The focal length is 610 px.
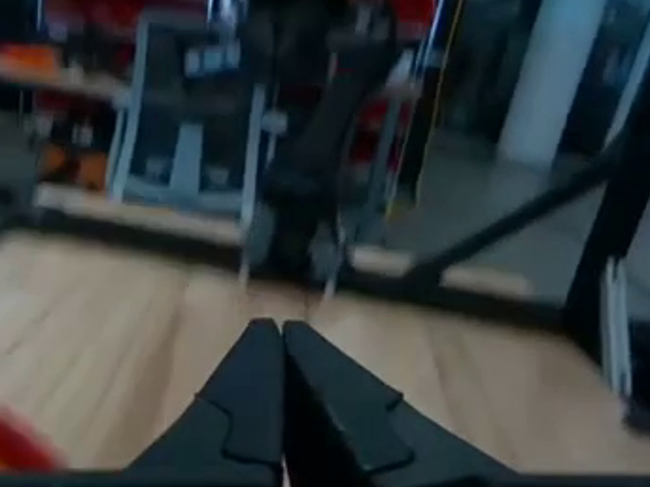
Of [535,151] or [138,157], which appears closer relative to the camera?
[138,157]

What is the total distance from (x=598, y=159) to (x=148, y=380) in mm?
564

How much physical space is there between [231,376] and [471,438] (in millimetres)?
504

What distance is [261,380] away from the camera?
3.11 inches

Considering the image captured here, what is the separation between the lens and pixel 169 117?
2.153 metres

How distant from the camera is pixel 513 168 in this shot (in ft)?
16.929

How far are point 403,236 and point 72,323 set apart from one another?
296.6 cm

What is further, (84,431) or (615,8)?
(615,8)

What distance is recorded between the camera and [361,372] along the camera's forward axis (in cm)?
8.5

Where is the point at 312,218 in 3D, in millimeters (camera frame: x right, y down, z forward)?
(-17, -31, 750)

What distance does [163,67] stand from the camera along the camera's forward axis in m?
2.070

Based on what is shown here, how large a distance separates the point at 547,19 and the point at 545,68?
0.350m

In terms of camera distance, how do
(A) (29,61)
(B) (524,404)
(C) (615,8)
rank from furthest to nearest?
(C) (615,8) > (A) (29,61) > (B) (524,404)

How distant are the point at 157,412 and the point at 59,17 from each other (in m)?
3.686

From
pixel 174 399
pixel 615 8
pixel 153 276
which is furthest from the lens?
pixel 615 8

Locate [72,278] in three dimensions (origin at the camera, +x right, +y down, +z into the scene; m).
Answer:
(-0.285, 0.040, 0.659)

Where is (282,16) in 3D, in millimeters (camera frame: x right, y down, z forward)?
(-37, -190, 513)

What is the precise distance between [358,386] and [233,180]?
213.9cm

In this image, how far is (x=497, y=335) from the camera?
0.767 meters

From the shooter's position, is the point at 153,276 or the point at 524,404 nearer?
the point at 524,404

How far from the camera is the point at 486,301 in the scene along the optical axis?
81.0 centimetres

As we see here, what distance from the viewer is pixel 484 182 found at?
4845mm

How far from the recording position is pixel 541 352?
2.451ft
